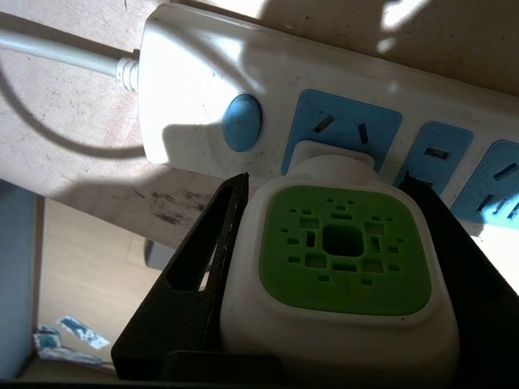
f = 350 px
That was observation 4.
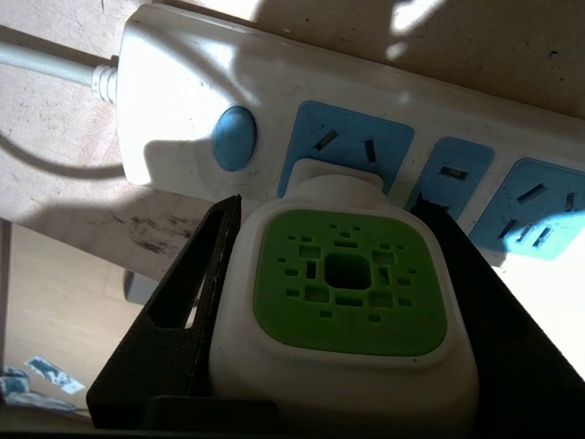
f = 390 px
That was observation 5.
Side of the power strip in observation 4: right.
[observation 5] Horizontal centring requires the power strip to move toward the left.
